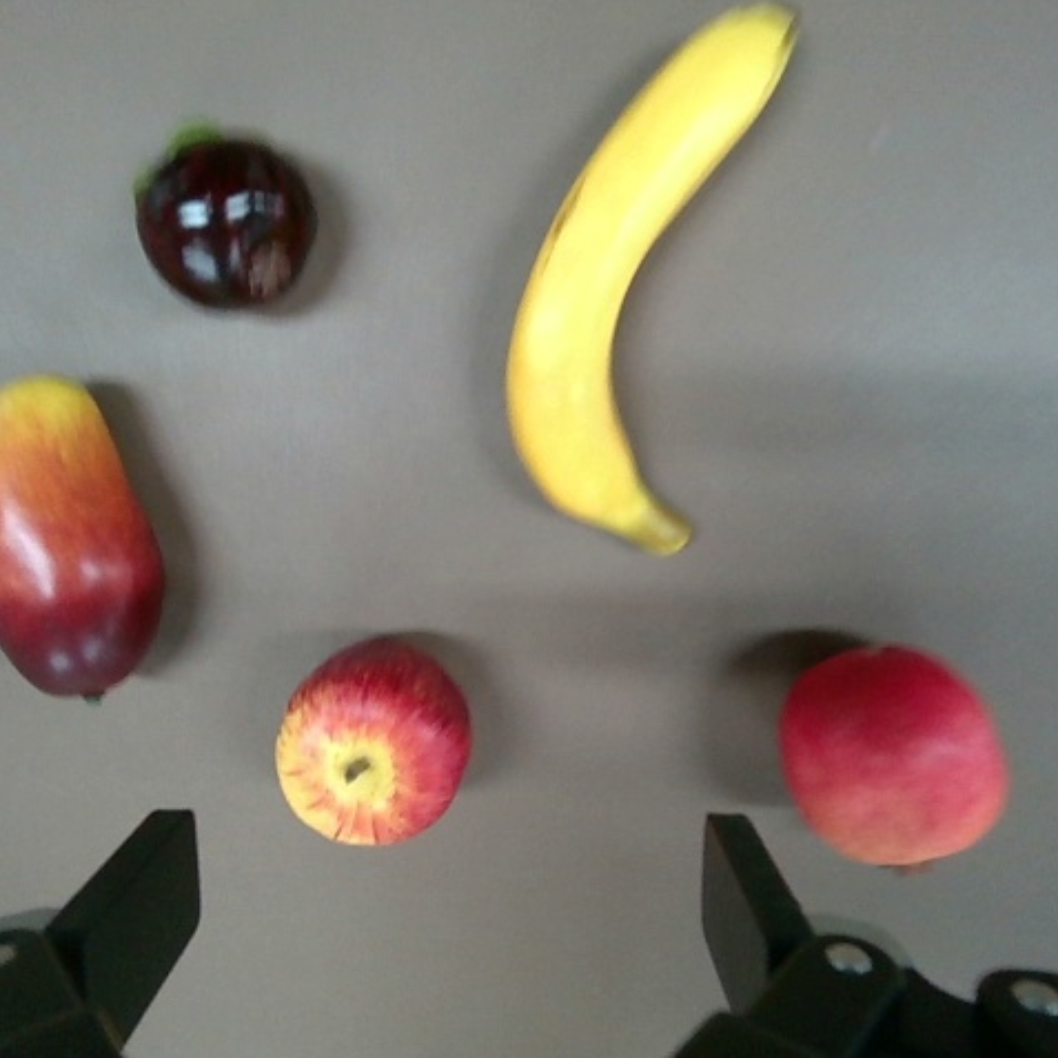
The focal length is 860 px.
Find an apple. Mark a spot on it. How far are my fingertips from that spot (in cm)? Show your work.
Where the fingertips would meet: pixel (449, 860), depth ~ 16.4 cm
Apple: pixel (375, 741), depth ~ 30.0 cm
Ahead = object depth - fingertip depth = 30.0 - 16.4 = 13.6 cm
Right of the fingertips ~ -3.4 cm
Down from the fingertips ~ 1.0 cm
Total distance = sqrt(ahead**2 + right**2 + down**2) = sqrt(13.6**2 + (-3.4)**2 + 1.0**2) = 14.1 cm
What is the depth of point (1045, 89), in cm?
30.7
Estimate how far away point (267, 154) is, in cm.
28.6
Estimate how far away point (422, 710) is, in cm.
30.2
